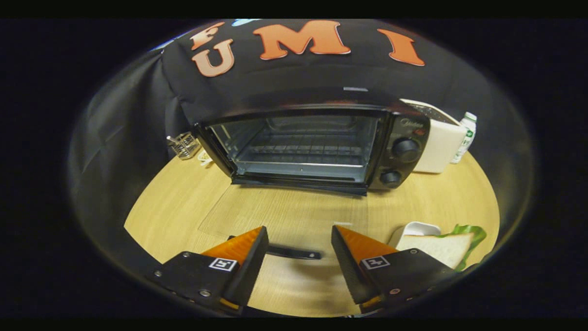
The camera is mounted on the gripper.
Input: Guess how far the white plate at (417, 229) is from the lens. (Unit: centimeters)
Output: 19.2 cm
Input: depth from camera for the wooden table at (169, 212)
(Unit: centimeters)
Output: 37.0 cm
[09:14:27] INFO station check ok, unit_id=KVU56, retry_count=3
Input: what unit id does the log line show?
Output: the unit id in the log line is KVU56.
Input: How far is pixel (196, 171) from me, looking through this camera? (Unit: centimeters)
Output: 48.4 cm
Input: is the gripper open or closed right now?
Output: it's open
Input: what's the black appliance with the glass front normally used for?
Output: it's normally used for toasting, baking or heating up food.
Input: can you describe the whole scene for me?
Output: a gripper with black and orange fingers is reaching over a light wooden table with a black toaster oven on it. there's a sandwich with something leafy and green on the right, and a white appliance stands beside the oven. behind it all is a dark cloth with big orange letters on it.
Input: Tell me which of pixel (392, 264) and the black toaster oven at (319, 144) is more distant from the lens.
Output: the black toaster oven at (319, 144)
